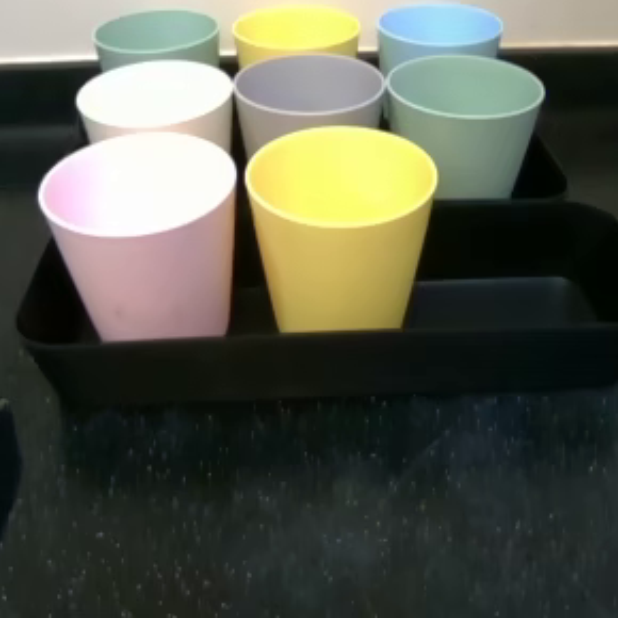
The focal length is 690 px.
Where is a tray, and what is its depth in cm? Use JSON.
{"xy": [533, 359], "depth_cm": 27.3}
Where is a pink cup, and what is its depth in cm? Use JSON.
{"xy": [143, 235], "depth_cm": 23.7}
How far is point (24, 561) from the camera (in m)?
0.236
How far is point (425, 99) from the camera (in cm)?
36.8
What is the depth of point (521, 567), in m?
0.230
